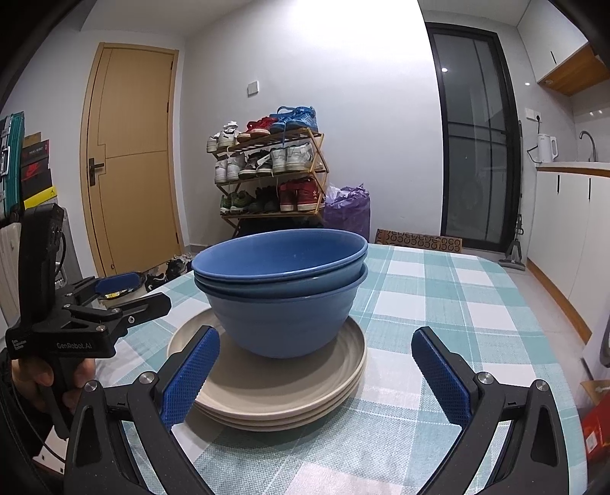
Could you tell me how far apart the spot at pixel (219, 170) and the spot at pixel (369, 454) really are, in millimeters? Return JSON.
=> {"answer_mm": 1446}
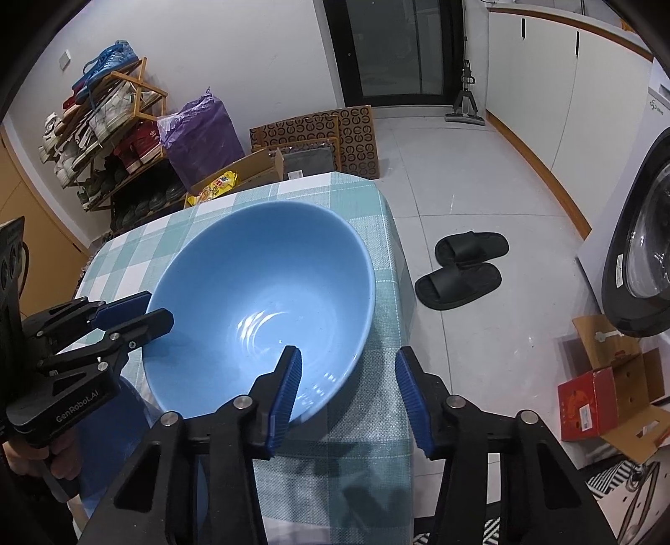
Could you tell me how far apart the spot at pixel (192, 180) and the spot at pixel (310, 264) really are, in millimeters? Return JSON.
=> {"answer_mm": 810}
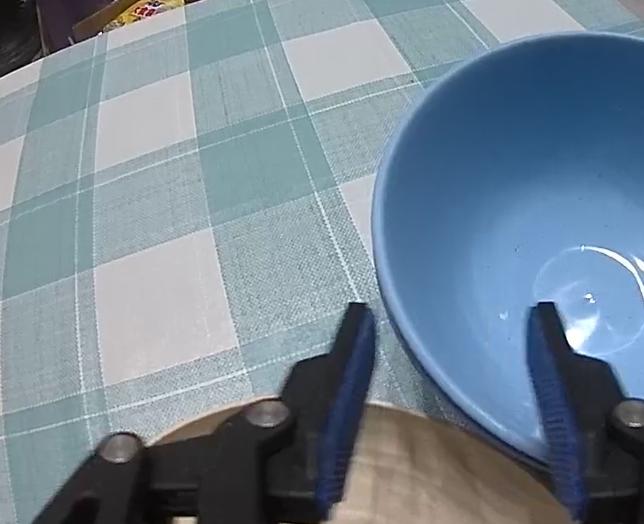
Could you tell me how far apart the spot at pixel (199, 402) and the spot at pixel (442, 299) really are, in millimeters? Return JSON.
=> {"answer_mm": 125}
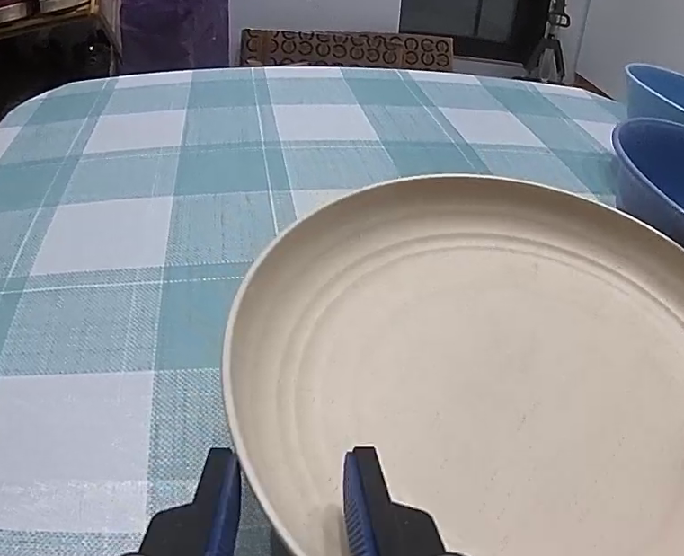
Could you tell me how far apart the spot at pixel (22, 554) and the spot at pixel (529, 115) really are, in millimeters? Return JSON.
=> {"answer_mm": 527}
